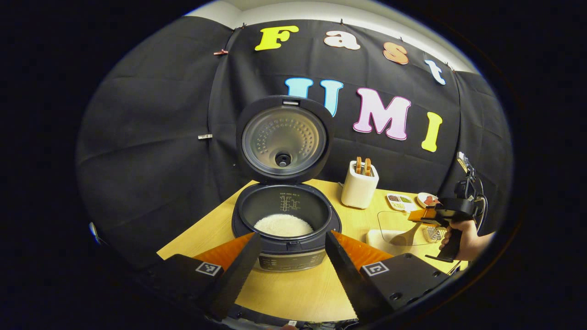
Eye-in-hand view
> Where along the depth axis is the rice cooker seen at column 284, row 220, counting from the camera?
[A] 64.9 cm
[B] 41.7 cm
[C] 100.9 cm
B
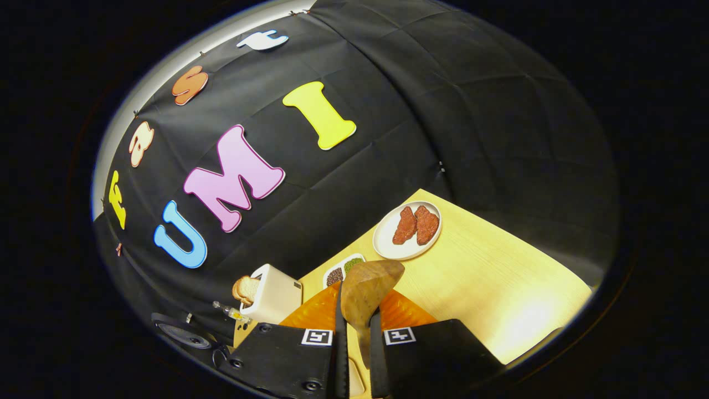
> Where along the depth axis is the spot at pixel column 312, row 123, counting from the camera?
[A] 59.5 cm
[B] 42.5 cm
A
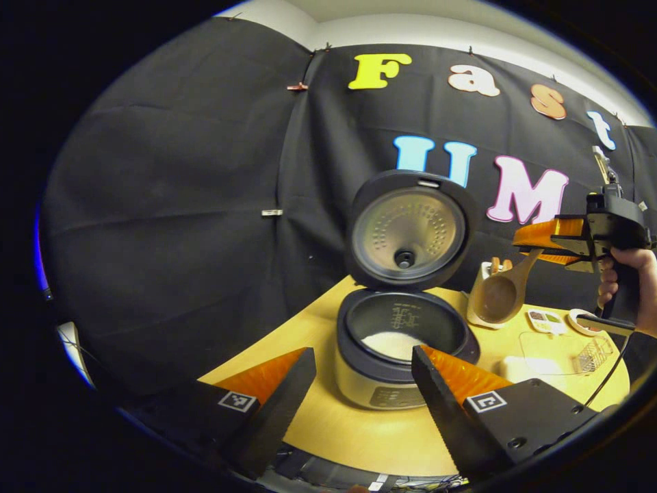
> Where along the depth axis is the open rice cooker seen at column 398, row 349, counting from the camera?
[A] 17.9 cm
[B] 182.8 cm
[C] 84.2 cm
[D] 38.8 cm
D
